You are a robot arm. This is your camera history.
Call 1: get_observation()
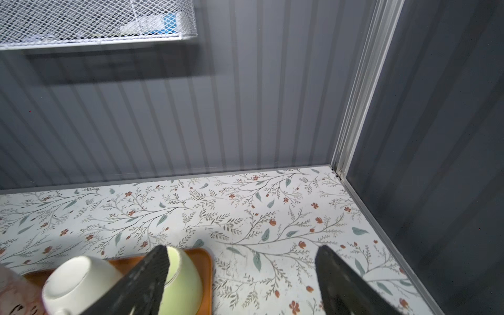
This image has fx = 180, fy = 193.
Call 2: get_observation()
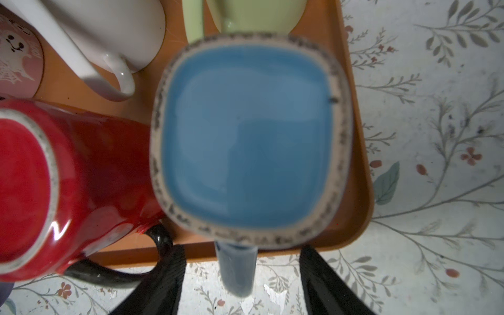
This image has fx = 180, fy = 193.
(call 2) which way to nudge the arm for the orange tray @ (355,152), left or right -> It's right for the orange tray @ (355,152).
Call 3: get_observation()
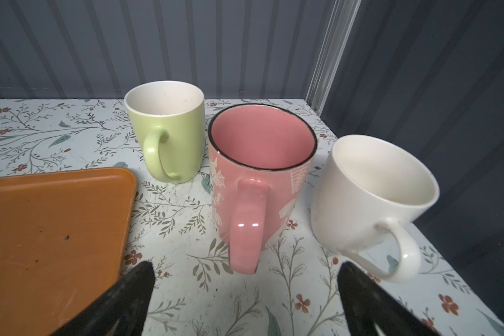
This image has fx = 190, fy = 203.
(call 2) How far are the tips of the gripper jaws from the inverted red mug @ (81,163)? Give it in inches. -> 3.5 inches from the fingertips.
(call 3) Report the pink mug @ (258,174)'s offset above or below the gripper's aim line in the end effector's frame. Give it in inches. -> Move 1.2 inches up.
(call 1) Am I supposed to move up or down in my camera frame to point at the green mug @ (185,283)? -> Down, in its own frame.
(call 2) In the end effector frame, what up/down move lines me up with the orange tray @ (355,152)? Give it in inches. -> Nudge it 1.1 inches up.
